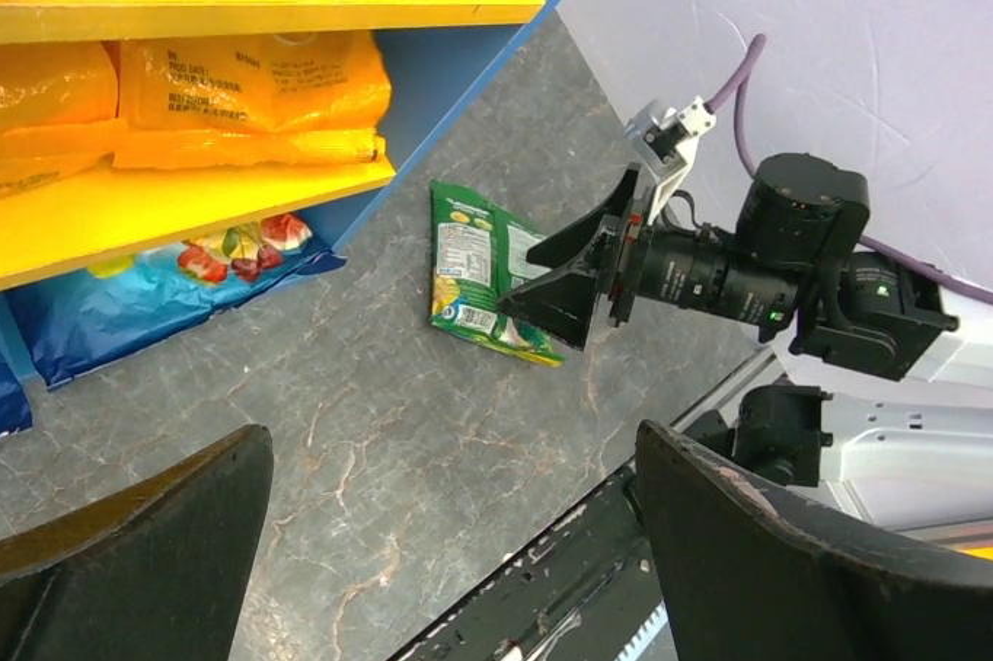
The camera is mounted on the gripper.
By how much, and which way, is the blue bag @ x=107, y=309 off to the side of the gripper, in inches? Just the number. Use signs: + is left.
7.5
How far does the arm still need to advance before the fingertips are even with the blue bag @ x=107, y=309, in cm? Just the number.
15.8
